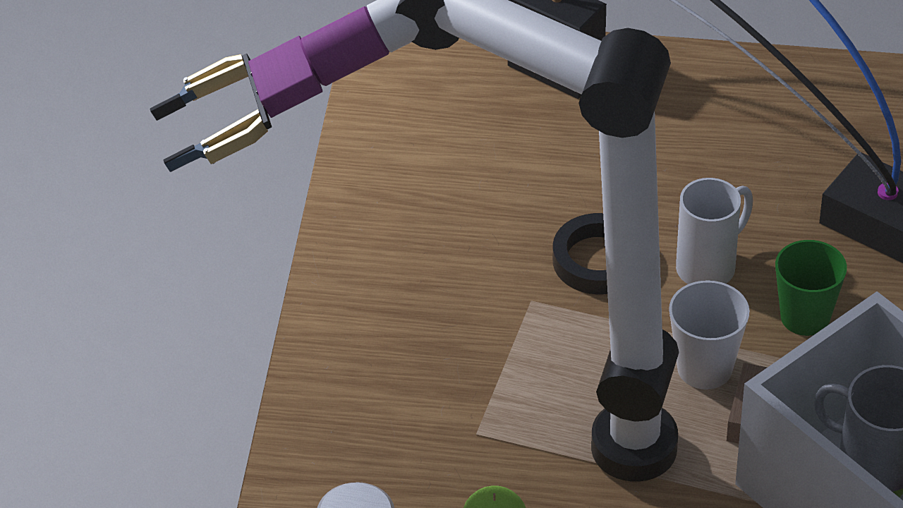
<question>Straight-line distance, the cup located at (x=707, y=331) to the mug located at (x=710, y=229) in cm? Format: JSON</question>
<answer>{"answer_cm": 12}</answer>
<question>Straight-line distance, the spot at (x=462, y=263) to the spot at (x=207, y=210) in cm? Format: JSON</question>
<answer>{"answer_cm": 136}</answer>
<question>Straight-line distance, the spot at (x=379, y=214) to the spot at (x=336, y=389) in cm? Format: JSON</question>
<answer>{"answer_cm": 28}</answer>
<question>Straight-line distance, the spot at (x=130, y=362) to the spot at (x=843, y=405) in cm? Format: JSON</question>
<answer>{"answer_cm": 157}</answer>
